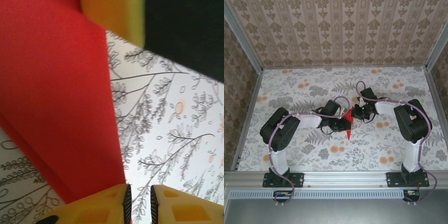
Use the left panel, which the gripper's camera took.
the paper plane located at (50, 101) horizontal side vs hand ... left
